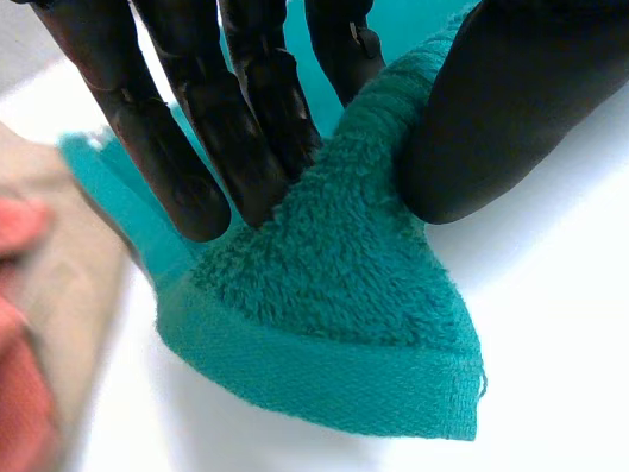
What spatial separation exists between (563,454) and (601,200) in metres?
0.107

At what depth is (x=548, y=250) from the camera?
0.640 ft

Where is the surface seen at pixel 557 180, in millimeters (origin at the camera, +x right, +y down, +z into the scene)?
(110, -25, 209)

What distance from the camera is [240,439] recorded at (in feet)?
0.616

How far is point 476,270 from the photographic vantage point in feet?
0.646

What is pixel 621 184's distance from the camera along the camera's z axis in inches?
7.91

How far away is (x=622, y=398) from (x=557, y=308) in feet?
0.124

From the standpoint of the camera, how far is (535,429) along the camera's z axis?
0.166 metres

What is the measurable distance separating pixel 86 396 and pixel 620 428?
21.2 cm

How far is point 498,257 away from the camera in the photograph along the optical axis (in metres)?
0.198

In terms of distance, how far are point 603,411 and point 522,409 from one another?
27 millimetres

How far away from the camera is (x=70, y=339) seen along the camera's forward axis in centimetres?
22.3

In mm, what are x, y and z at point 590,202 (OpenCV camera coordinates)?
(120, -15, 201)

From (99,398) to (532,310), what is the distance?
187mm

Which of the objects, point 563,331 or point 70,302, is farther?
point 70,302

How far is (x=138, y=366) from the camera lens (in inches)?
8.40

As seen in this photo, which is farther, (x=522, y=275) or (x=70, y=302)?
(x=70, y=302)

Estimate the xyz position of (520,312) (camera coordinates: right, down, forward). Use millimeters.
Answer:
(82, 31, 185)

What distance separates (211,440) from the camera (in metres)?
0.189
